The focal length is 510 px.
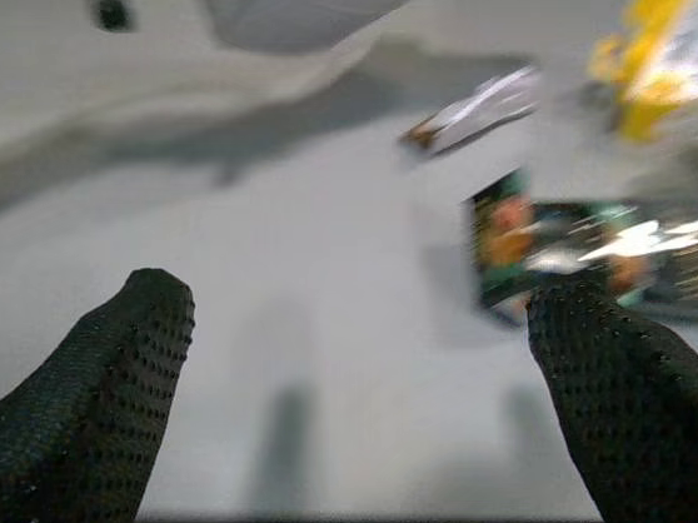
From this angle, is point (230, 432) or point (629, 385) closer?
point (629, 385)

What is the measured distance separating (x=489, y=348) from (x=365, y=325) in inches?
1.71

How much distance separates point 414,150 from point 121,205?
0.152m

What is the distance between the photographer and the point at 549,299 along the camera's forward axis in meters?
0.093

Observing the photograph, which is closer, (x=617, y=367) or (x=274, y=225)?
(x=617, y=367)

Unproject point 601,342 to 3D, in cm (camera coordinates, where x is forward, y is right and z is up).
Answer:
(7.8, 3.8, -1.2)

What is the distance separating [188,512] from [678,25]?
0.332 metres

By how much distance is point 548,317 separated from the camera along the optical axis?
93mm

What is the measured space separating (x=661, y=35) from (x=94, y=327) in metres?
0.326

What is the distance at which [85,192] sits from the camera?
0.814 ft

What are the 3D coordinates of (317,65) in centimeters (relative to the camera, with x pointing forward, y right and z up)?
(36.1, -2.3, 14.0)

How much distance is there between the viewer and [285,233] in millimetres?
223

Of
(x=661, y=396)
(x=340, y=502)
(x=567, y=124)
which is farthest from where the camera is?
(x=567, y=124)

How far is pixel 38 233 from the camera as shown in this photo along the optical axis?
0.224m

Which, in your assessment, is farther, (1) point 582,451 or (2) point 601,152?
(2) point 601,152

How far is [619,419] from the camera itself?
74 millimetres

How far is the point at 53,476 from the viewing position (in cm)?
5.4

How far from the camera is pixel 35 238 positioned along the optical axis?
0.222m

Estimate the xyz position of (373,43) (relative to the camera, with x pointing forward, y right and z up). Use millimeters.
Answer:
(392, 19, 170)

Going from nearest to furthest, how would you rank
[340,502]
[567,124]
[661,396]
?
[661,396] → [340,502] → [567,124]

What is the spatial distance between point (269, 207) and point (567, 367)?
17.3cm

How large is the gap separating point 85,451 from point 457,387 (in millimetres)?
126

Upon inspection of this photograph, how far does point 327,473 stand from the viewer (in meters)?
0.147
